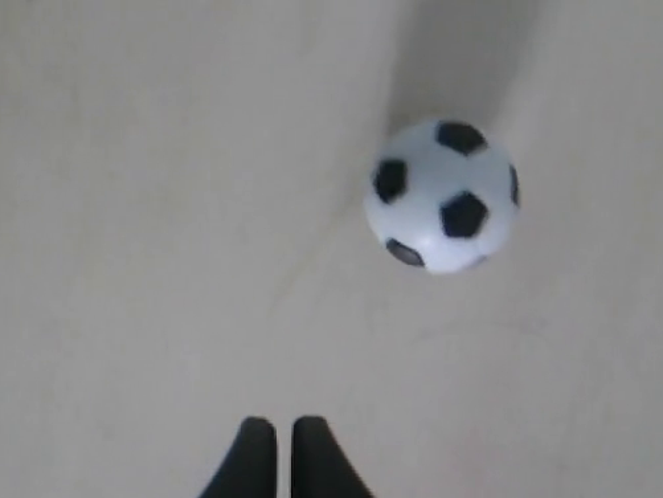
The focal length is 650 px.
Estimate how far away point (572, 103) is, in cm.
17.1
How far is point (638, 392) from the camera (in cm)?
19.9
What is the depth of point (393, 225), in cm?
14.7
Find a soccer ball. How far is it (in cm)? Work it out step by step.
Pixel: (443, 192)
Edges: (375, 168), (512, 225)
Size in the image = √((512 − 375)² + (225 − 168)²) = 148 px
True size ≈ 3.3 cm
Depth = focal length × true size / size in the image = 650 × 3.3 / 148 = 14.5 cm
